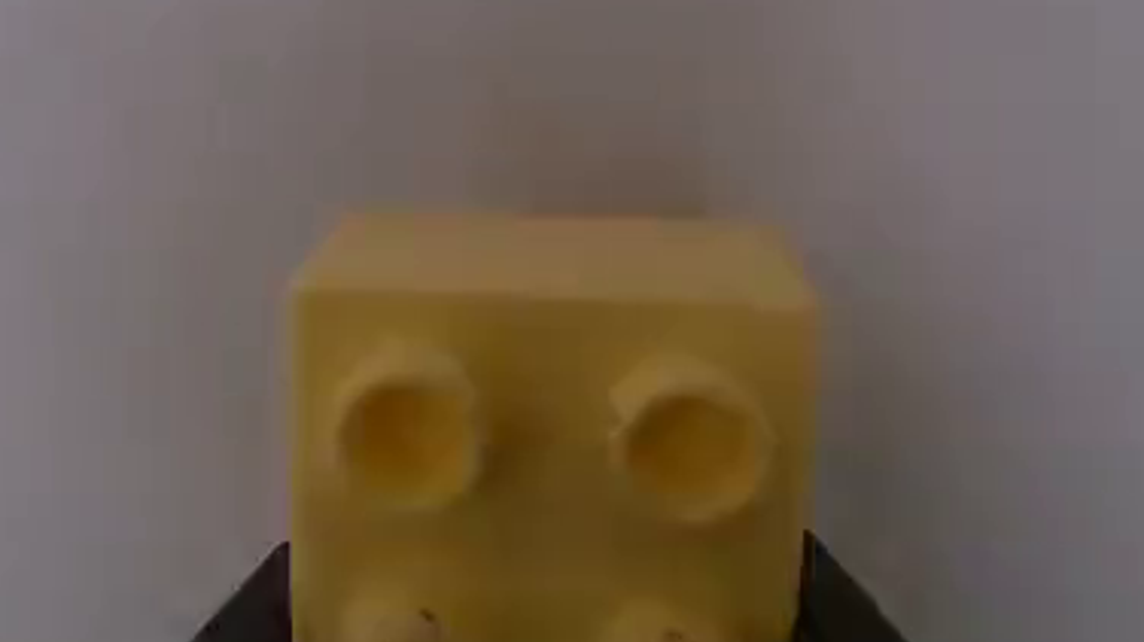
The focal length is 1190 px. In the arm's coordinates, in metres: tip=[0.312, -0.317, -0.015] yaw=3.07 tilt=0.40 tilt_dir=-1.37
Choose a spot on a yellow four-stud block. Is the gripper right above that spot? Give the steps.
Yellow four-stud block: pixel (549, 552)
Going straight down, the gripper lands at: (543, 594)
Error right in the picture: about 0.003 m
Error up in the picture: about 0.012 m
Picture right, in the arm's axes = (cos(yaw), sin(yaw)) = (cos(3.07), sin(3.07)) = (-0.997, 0.072)
Picture up, in the arm's axes = (-sin(yaw), cos(yaw)) = (-0.072, -0.997)
Move = error right * picture right + error up * picture up = 0.003 * (-0.997, 0.072) + 0.012 * (-0.072, -0.997) = (-0.004, -0.012) m
Goal = tip + move = (0.312, -0.317) + (-0.004, -0.012) = (0.308, -0.329) m
Length of the move = sqrt((-0.004)^2 + (-0.012)^2) = 0.013 m
Lined up (within 0.02 m)? 0.013 < 0.02, so yes
